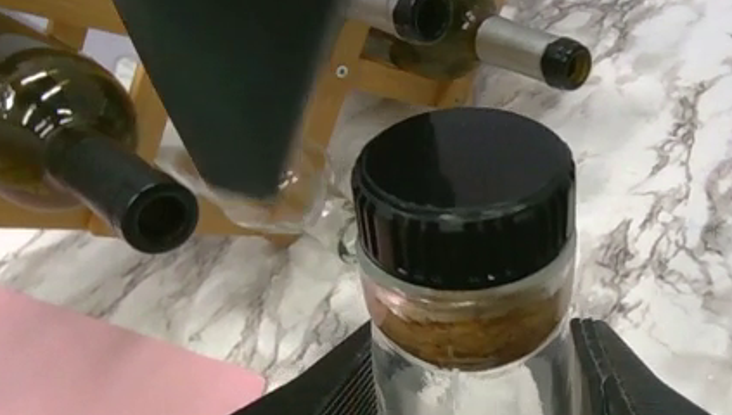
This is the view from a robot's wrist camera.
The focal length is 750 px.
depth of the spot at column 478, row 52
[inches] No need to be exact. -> about 18 inches
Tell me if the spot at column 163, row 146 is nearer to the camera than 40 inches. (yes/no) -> yes
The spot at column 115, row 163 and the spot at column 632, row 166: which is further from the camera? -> the spot at column 632, row 166
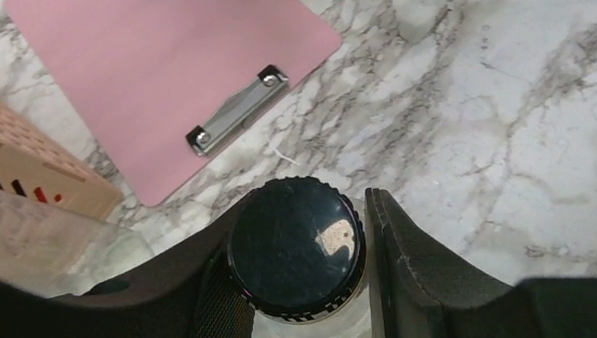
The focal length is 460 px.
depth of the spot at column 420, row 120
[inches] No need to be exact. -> about 14 inches
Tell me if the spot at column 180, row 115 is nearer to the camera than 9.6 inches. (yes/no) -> no
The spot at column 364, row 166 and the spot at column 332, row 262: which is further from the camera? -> the spot at column 364, row 166
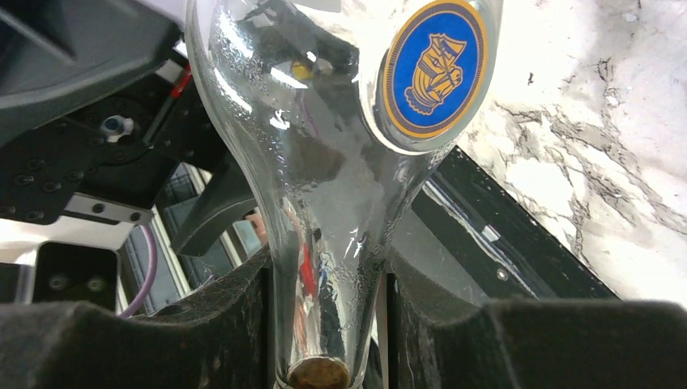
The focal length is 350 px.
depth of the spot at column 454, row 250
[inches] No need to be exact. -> about 16 inches
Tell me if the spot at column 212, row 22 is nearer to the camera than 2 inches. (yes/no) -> no
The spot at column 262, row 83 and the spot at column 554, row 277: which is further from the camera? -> the spot at column 554, row 277
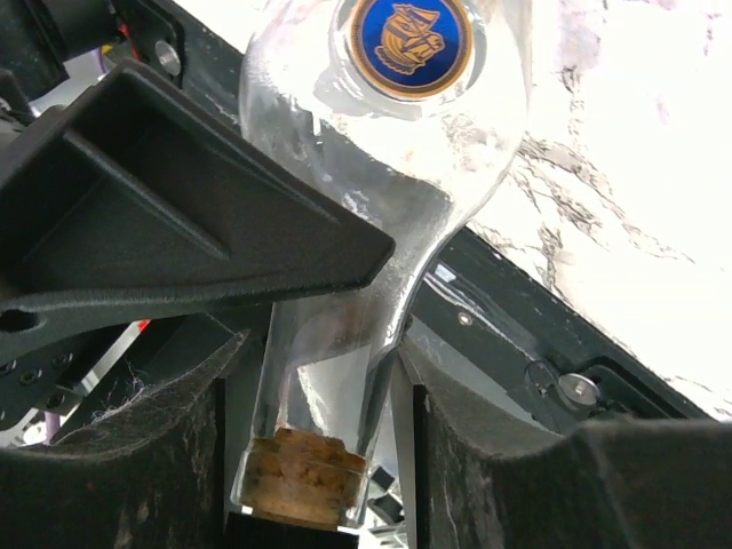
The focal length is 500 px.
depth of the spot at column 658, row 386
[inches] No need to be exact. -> about 13 inches
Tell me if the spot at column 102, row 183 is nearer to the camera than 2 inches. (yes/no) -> no
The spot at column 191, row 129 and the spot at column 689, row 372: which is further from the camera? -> the spot at column 689, row 372
